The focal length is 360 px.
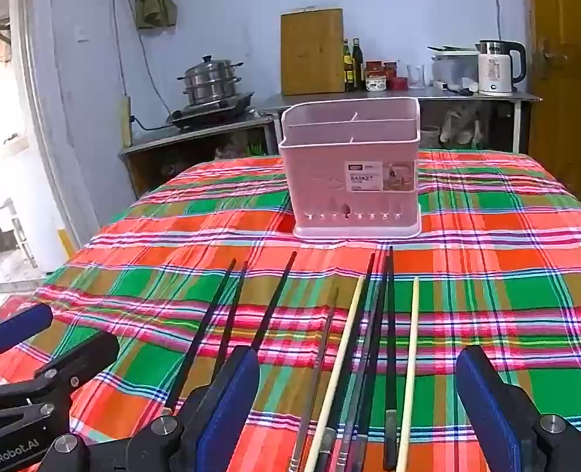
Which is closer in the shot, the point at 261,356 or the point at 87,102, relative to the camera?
the point at 261,356

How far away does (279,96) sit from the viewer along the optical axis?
1.715 metres

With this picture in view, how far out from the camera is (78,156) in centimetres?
128.1

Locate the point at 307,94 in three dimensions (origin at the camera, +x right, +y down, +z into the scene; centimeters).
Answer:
(6.6, -69.8, 169.7)

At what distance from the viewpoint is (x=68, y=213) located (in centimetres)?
134.3

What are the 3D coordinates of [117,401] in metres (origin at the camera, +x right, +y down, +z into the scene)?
(-0.142, 0.124, 0.242)

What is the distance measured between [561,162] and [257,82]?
1.584m

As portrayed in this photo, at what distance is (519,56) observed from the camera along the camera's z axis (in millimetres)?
1115

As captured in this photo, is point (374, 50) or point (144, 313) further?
point (374, 50)

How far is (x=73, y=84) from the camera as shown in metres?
1.195

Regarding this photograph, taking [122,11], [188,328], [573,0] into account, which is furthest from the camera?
[122,11]

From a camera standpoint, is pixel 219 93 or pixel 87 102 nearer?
pixel 87 102

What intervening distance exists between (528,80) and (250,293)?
1563 millimetres

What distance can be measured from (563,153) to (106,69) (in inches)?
84.23

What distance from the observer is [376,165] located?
1.158ft

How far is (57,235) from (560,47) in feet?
8.131

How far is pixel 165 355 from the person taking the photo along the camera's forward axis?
11.09 inches

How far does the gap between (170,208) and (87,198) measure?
102.8cm

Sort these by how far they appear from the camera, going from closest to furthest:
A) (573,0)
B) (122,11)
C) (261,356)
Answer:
(261,356) < (573,0) < (122,11)

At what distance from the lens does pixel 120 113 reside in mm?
1486

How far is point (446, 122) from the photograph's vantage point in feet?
5.151

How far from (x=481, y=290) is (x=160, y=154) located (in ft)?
5.557

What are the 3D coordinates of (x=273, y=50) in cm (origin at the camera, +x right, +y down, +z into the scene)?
(-12.2, -95.2, 169.7)
